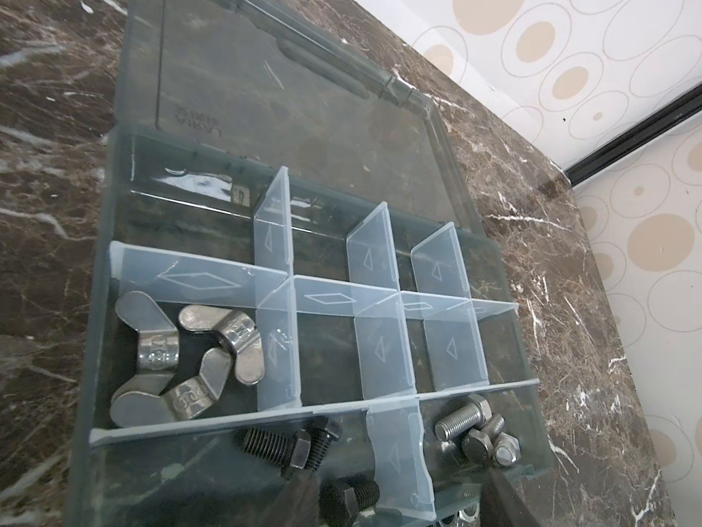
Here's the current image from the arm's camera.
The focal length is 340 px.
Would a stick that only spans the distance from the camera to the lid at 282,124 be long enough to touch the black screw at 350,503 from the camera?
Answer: yes
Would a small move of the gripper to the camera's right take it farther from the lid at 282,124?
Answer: yes
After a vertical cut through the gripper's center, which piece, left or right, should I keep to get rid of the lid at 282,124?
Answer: right
